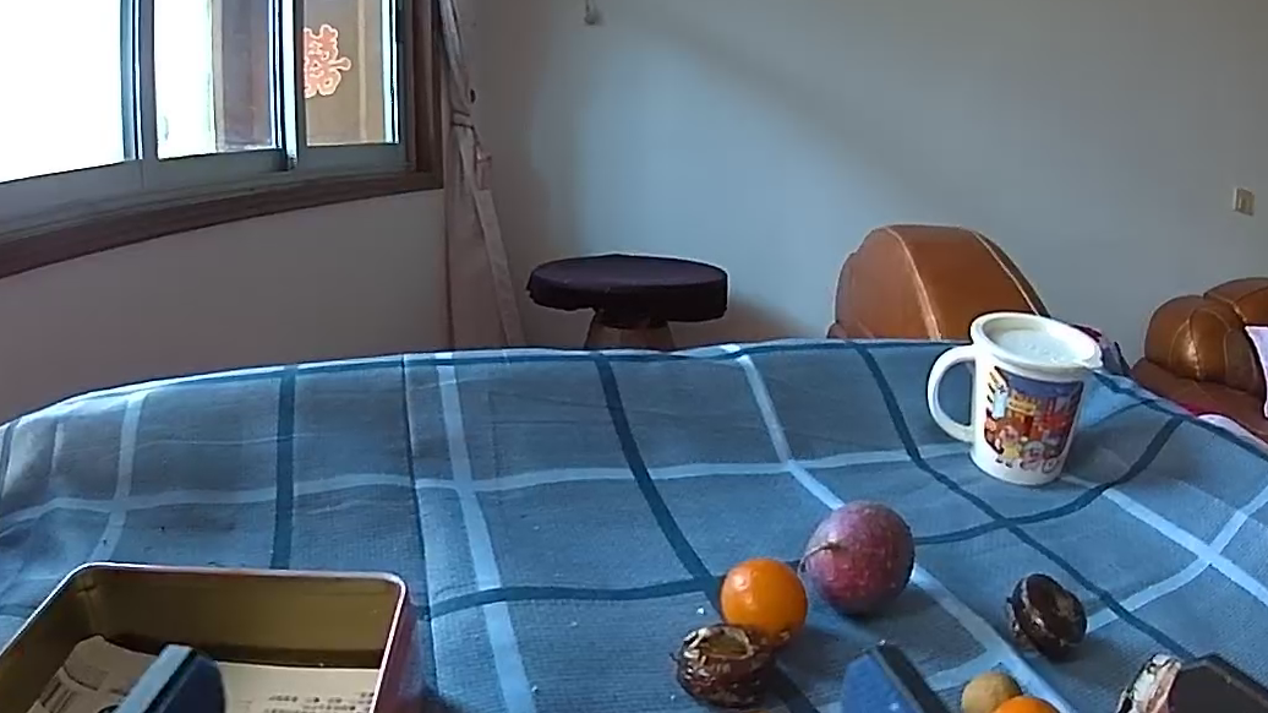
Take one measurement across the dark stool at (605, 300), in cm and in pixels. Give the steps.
Physical size ~ 57.5 cm
Opposite edges: (531, 298), (726, 304)
Size in pixels = sqrt((726 - 531)**2 + (304 - 298)**2) = 195 px
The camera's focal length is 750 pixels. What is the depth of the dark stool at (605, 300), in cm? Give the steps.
Distance from the camera = focal length * physical size / size in pixels = 750 * 57.5 / 195 = 221.2 cm
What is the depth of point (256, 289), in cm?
162.2
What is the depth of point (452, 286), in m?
2.52
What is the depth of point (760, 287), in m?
2.48
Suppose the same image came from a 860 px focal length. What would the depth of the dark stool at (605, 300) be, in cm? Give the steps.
Distance from the camera = focal length * physical size / size in pixels = 860 * 57.5 / 195 = 253.6 cm
